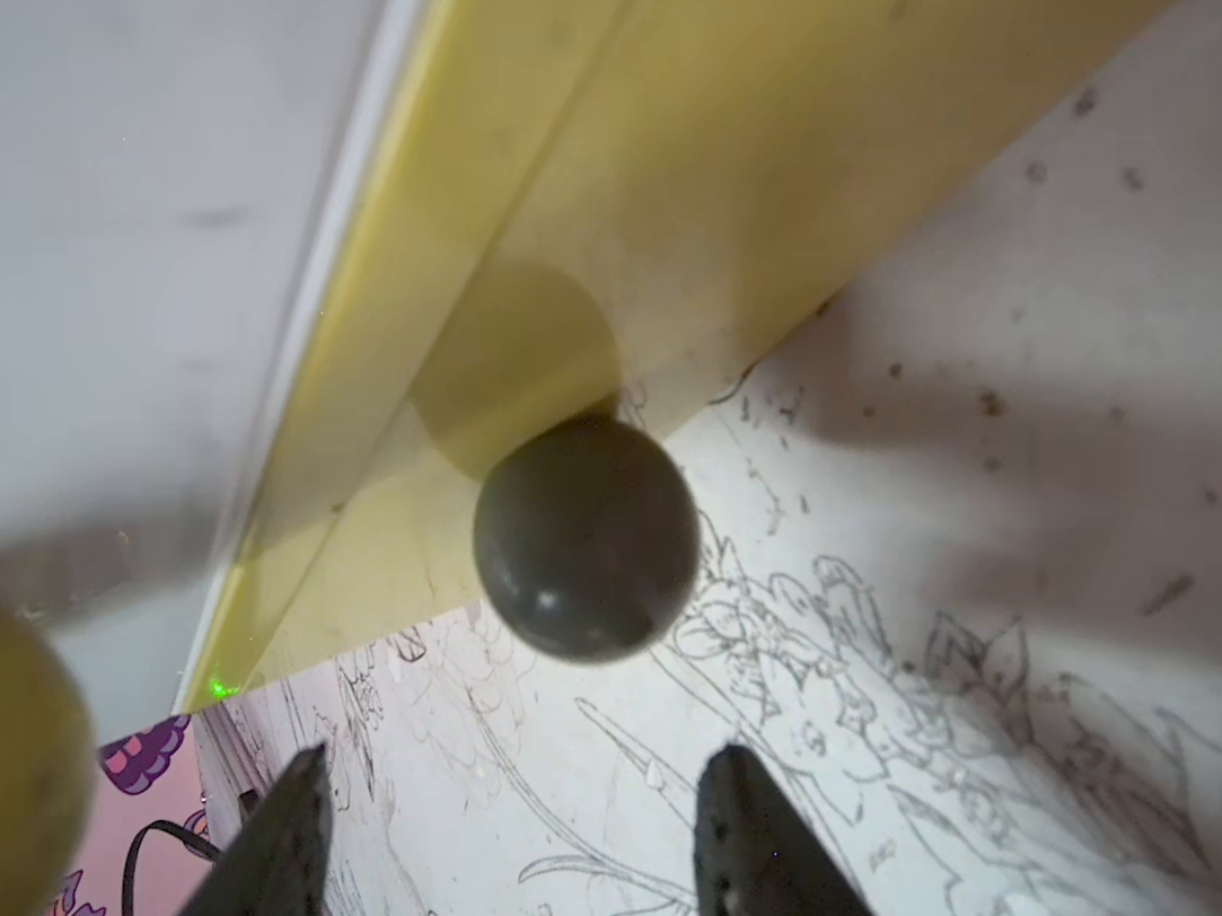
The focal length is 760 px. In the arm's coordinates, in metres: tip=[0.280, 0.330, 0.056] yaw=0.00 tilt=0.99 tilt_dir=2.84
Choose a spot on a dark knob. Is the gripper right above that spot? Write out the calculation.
Dark knob: at (586, 507)
Where the gripper would land: (775, 663)
Error right in the picture ≈ 0.002 m
Error up in the picture ≈ 0.035 m
Picture right, in the arm's axes = (cos(yaw), sin(yaw)) = (cos(0.00), sin(0.00)) = (1.000, 0.000)
Picture up, in the arm's axes = (-sin(yaw), cos(yaw)) = (0.000, 1.000)
Move = error right · picture right + error up · picture up = 0.002 · (1.000, 0.000) + 0.035 · (0.000, 1.000) = (0.002, 0.035) m
Goal = tip + move = (0.280, 0.330) + (0.002, 0.035) = (0.282, 0.365) m
Distance to move = √(0.002² + 0.035²) = 0.035 m
Lined up (within 0.02 m)? 0.035 ≥ 0.02, so no
